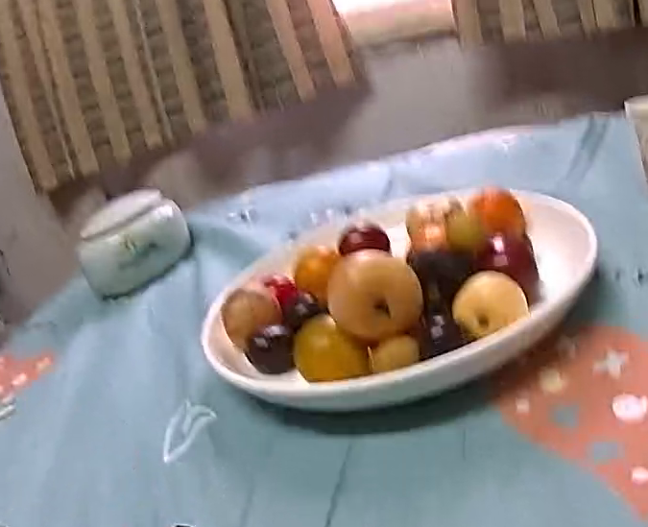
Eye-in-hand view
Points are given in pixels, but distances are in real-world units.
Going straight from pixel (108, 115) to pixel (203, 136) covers 23.7 centimeters.
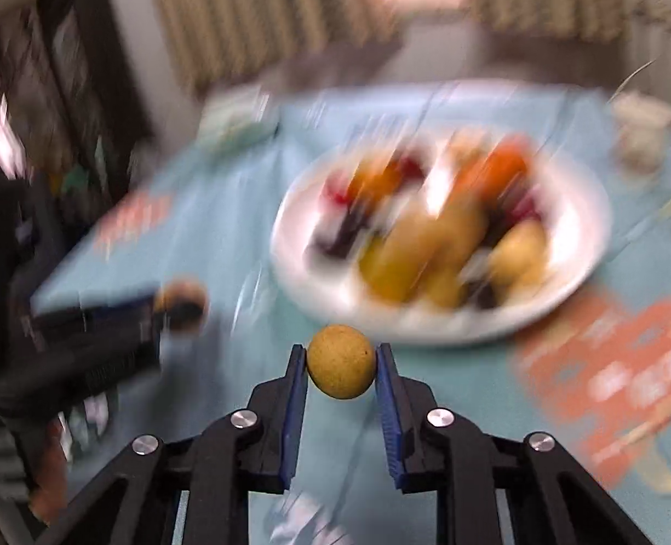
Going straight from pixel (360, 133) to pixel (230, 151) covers 20.6 centimeters.
